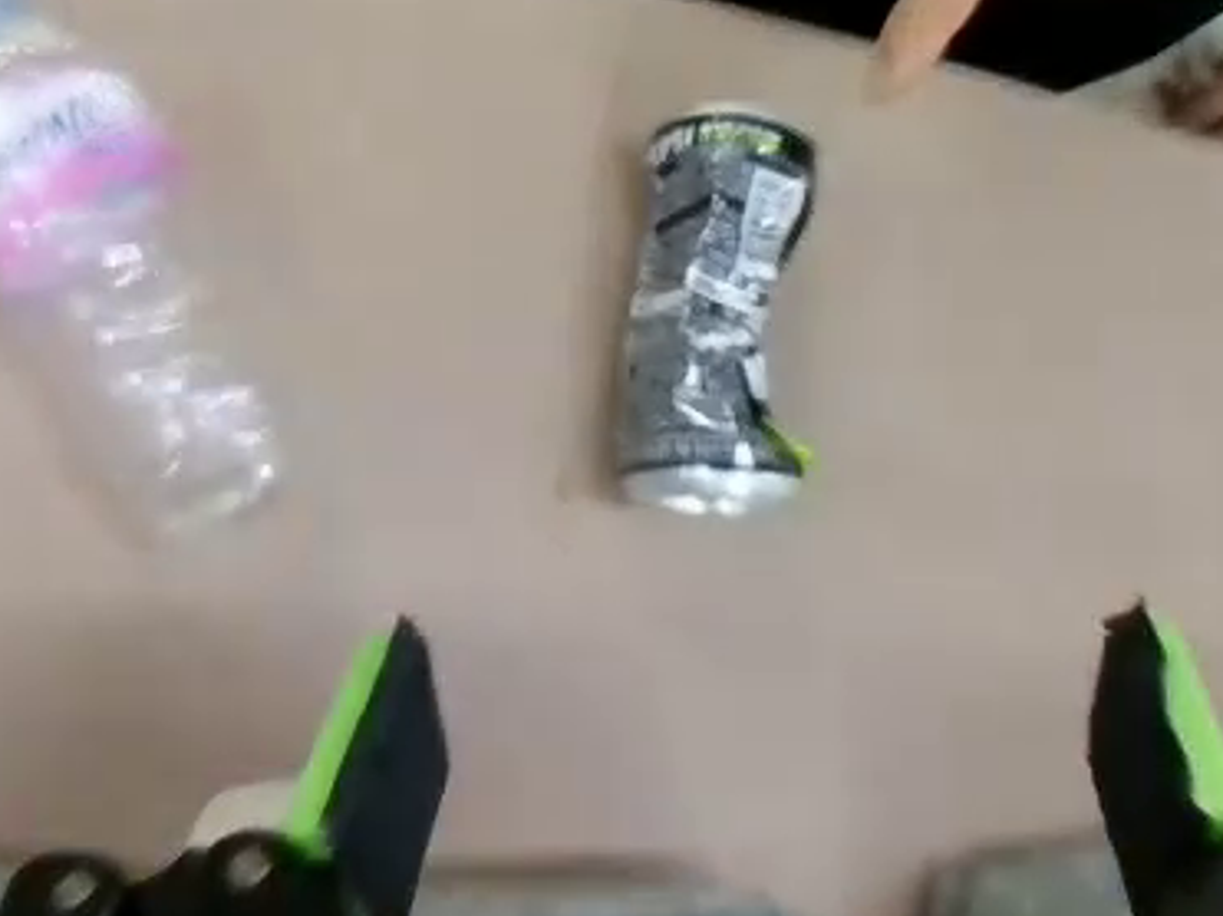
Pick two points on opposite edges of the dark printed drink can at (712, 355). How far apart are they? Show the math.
True span ≈ 11.4 cm
Endpoints: (707, 512), (721, 106)
Apparent span = √((721 − 707)² + (512 − 106)²) = 406 px
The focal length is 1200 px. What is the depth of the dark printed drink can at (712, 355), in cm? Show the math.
Distance from the camera = focal length × true span ÷ apparent span = 1200 × 11.4 ÷ 406 = 33.7 cm
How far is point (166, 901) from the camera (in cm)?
8.9
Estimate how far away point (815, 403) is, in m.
0.38
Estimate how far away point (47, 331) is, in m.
0.26
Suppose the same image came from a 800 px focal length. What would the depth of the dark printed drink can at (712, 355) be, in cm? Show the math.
Distance from the camera = focal length × true span ÷ apparent span = 800 × 11.4 ÷ 406 = 22.5 cm
